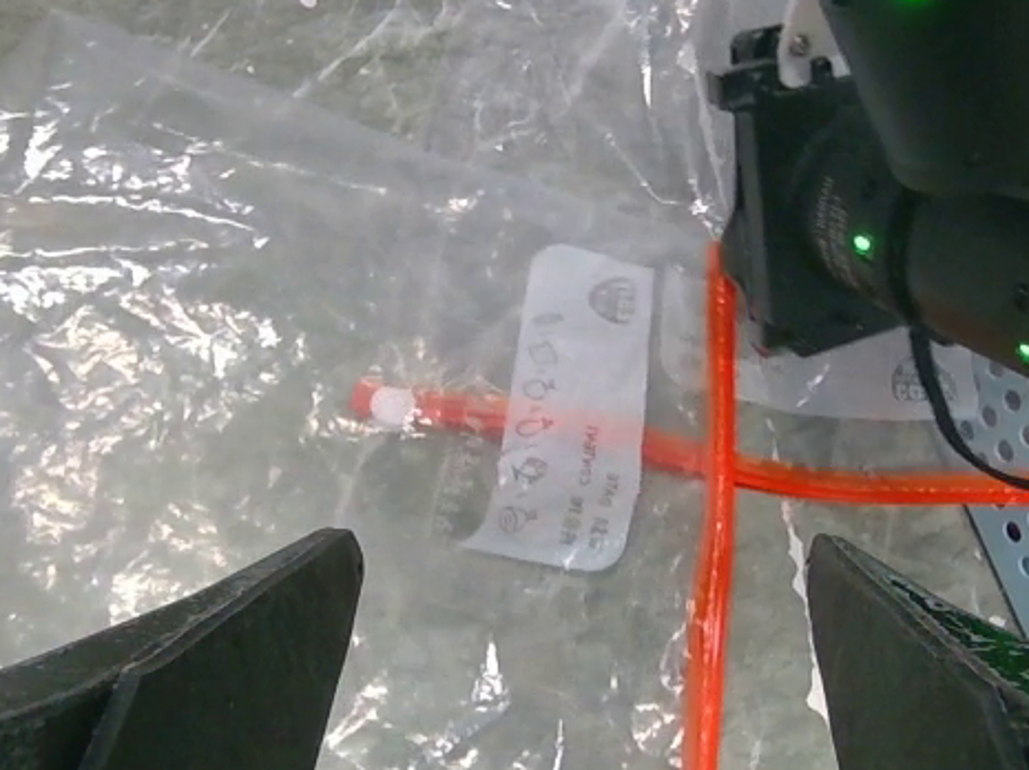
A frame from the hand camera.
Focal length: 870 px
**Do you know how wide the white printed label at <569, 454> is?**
53 millimeters

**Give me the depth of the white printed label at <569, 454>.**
330 millimeters

